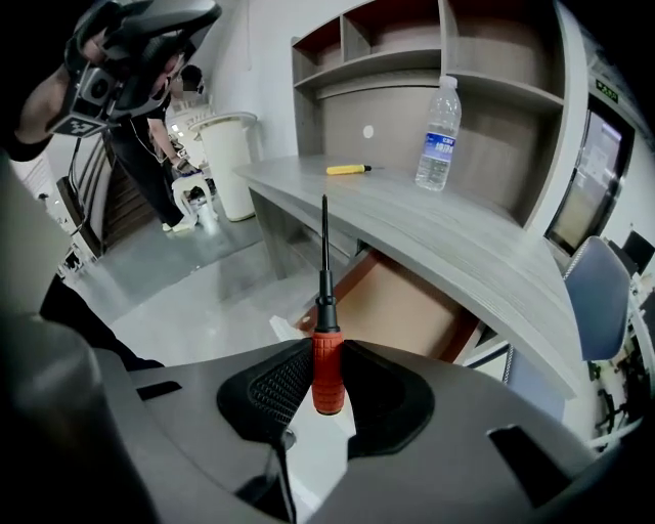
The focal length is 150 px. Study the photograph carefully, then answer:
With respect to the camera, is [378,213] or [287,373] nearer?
[287,373]

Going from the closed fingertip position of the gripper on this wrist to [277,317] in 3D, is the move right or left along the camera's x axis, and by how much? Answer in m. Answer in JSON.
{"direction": "left", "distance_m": 0.058}

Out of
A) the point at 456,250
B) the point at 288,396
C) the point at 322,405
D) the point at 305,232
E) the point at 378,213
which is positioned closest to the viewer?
the point at 288,396

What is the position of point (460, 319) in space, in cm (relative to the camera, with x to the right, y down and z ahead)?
(20.5, 8.8, 18.9)

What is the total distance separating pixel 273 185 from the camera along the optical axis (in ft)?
0.887

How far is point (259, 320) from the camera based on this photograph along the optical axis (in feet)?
2.627

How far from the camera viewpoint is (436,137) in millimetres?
193

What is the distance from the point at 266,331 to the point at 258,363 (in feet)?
2.707

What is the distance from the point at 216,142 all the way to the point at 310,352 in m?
1.238

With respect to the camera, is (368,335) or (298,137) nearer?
(368,335)

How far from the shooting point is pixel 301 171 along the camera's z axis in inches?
14.20

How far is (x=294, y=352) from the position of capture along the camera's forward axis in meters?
0.085

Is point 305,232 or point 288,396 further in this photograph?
point 305,232

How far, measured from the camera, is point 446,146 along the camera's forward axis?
19.4 centimetres

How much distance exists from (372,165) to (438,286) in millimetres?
482

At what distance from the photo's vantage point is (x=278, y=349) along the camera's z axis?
0.083 metres

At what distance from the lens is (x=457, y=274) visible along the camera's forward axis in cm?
9.8

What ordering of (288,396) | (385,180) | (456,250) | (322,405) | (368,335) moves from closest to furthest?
1. (288,396)
2. (322,405)
3. (456,250)
4. (368,335)
5. (385,180)

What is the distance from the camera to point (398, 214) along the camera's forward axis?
169 mm

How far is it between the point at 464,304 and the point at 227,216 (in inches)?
53.48

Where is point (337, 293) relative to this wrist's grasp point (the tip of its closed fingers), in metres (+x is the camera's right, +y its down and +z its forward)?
(0.021, -0.007, 0.126)

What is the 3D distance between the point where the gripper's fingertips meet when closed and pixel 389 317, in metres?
0.159

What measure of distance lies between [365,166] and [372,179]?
74mm

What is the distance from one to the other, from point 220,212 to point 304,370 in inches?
62.27

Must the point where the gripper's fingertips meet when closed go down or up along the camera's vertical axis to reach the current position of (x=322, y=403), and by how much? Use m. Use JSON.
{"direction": "down", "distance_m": 0.057}

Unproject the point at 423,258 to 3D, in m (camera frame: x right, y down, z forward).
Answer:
(0.077, -0.004, 0.113)

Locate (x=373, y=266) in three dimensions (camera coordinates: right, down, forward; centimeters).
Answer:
(8.0, 0.6, 26.7)
